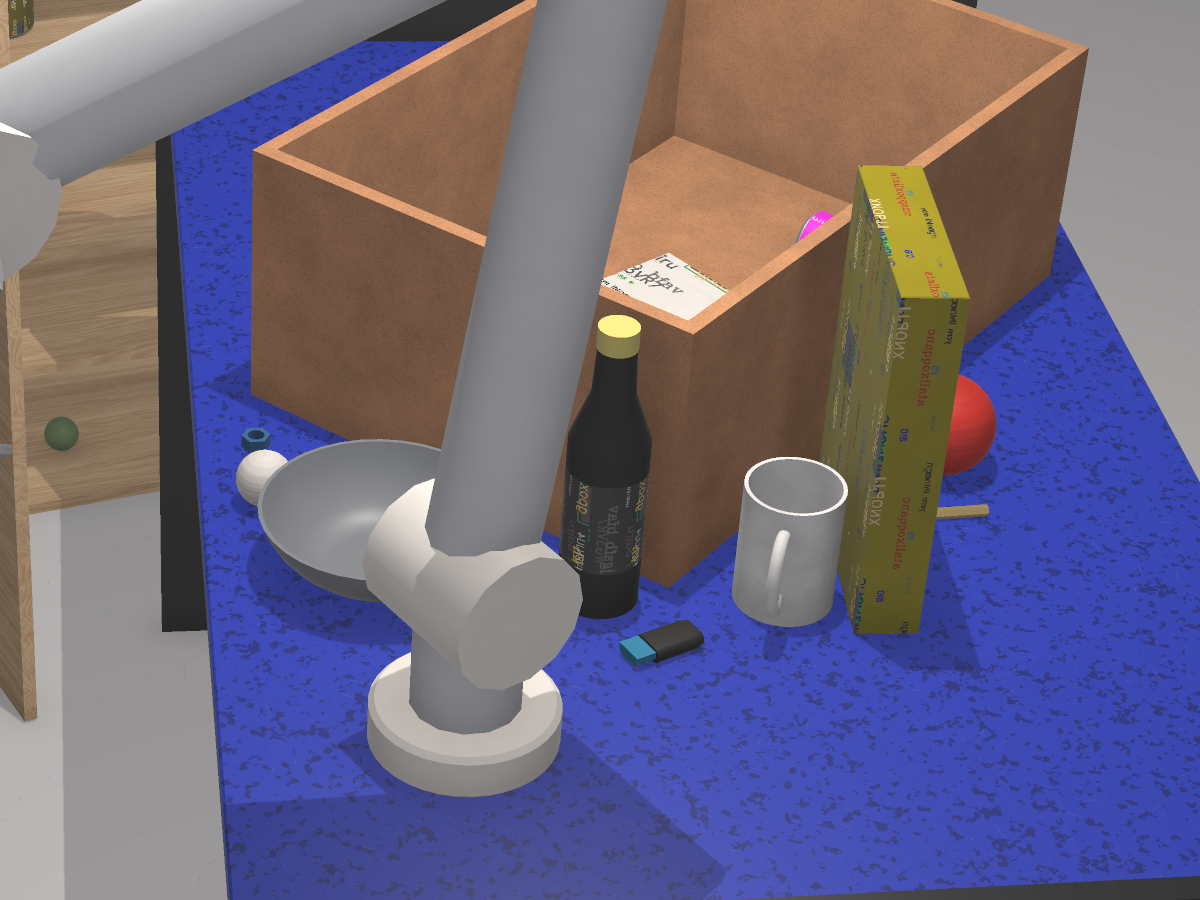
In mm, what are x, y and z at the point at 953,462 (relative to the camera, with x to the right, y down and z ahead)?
(273, 10, 2409)

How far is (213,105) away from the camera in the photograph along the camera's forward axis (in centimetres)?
181.6

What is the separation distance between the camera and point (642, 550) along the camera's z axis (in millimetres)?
2295

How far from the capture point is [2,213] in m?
1.800

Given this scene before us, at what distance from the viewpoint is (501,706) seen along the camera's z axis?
6.831 feet

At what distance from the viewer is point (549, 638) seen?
205.2cm

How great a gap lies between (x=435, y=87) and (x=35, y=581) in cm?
112.3

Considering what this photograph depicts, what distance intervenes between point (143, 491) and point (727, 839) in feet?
5.370

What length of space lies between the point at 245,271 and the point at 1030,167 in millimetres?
663

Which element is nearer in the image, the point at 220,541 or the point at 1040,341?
the point at 220,541

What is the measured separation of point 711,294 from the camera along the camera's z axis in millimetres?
2645

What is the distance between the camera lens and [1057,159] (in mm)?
2630

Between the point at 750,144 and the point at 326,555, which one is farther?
the point at 750,144

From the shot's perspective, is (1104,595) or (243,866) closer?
(243,866)

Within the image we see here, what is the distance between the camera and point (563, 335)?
6.373ft

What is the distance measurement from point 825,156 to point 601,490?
690 mm

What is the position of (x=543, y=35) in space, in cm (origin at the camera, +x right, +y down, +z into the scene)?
(-3.4, -24.8, 186.3)
